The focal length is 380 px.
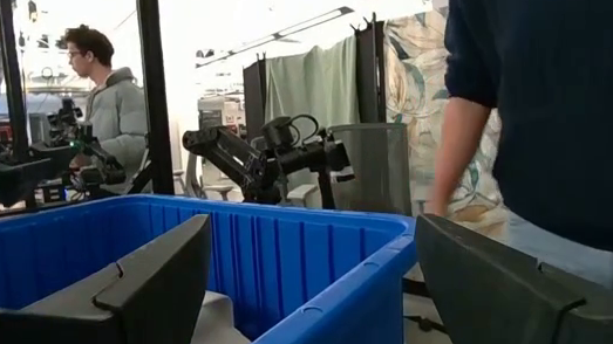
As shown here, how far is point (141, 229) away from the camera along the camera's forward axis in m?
0.50

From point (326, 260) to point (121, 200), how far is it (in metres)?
0.32

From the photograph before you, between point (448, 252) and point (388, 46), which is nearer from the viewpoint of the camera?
point (448, 252)

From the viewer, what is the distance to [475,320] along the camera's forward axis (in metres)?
0.08

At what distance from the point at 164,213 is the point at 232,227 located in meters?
0.11

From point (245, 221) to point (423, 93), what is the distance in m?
2.02

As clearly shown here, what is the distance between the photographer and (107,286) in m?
0.06

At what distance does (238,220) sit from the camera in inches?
16.53

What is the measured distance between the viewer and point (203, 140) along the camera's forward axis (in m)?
1.05

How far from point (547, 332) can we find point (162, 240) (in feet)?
0.25

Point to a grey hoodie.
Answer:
[110,102]

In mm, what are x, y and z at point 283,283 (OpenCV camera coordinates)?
(-25, 114, 389)

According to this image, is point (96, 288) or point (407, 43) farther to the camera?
point (407, 43)

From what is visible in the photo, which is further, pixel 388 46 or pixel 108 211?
pixel 388 46

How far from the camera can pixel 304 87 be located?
10.735ft

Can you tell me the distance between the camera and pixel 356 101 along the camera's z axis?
108.69 inches

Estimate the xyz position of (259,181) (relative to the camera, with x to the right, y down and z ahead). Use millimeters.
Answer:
(-111, 23, 884)

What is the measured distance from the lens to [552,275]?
0.07m
